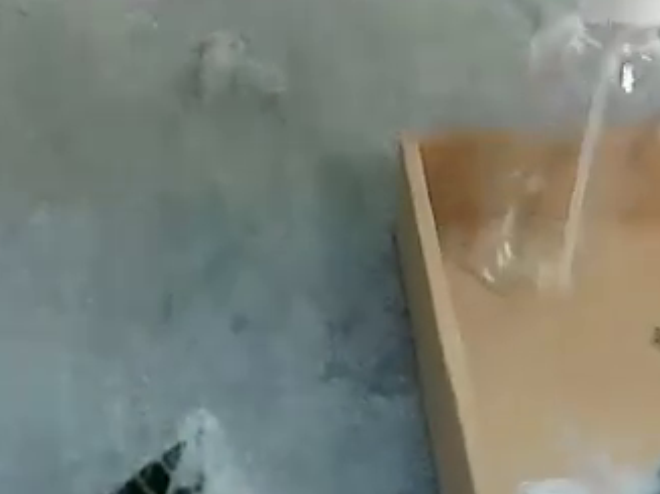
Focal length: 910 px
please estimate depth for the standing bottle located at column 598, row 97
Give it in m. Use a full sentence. The distance from the camera to the standing bottle located at column 598, row 97 is 0.271 meters.
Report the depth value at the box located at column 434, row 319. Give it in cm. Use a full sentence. From where the picture was taken, the box located at column 434, row 319 is about 26.8 centimeters away.
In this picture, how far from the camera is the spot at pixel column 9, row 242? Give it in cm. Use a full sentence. Measured from the camera, the spot at pixel column 9, row 242 is 31.6 centimeters away.
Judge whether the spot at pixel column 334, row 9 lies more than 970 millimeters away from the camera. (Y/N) N
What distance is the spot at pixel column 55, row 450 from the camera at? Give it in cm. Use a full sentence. The spot at pixel column 55, row 450 sits 26.6 centimeters from the camera.
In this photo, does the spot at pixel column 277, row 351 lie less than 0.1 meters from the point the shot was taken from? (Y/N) N
